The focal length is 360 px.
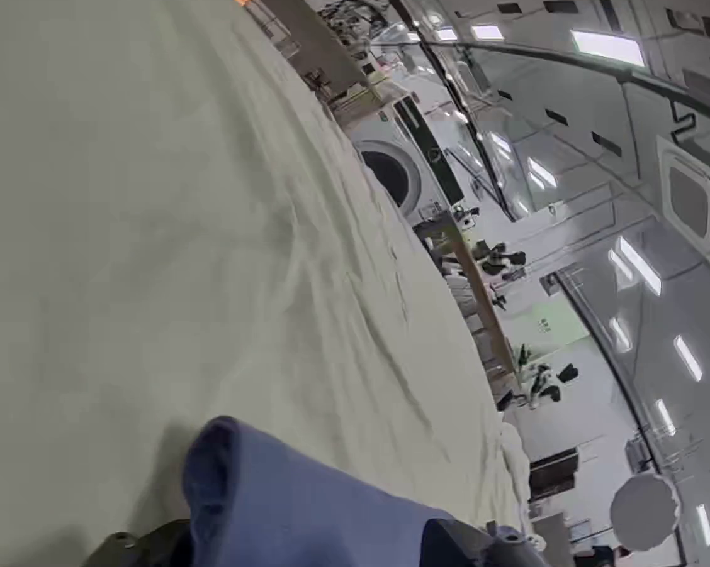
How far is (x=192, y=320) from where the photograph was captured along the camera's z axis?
5.11 inches

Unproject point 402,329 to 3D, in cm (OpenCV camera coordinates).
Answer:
(5.4, 5.2, 40.7)

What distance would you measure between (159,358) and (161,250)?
0.153 ft

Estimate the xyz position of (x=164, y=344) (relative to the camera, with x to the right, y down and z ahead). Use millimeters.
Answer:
(-66, 19, 112)

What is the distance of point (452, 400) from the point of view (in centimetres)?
51.2

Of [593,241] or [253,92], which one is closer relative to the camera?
[253,92]

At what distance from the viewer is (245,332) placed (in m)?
0.156

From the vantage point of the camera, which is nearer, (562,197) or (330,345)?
(330,345)

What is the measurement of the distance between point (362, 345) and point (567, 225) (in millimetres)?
7866

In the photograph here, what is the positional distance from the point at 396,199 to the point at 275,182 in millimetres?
1556

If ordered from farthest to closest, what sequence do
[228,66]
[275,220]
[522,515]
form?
[522,515], [228,66], [275,220]

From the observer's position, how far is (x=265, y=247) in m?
0.209

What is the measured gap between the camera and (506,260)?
4.794m

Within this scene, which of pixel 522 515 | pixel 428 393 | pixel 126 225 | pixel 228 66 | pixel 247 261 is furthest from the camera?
pixel 522 515

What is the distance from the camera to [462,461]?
431 millimetres

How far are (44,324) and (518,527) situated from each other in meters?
1.036

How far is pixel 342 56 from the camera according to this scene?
1400mm

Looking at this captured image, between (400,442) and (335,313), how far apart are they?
0.113 meters

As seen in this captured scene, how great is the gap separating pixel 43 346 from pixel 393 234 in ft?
2.158

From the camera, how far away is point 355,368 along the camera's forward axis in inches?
9.58

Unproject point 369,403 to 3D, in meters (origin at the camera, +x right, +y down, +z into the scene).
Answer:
(0.011, 0.082, 0.239)

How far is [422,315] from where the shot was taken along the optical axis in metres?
0.567

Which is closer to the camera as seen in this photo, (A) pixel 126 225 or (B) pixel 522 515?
(A) pixel 126 225
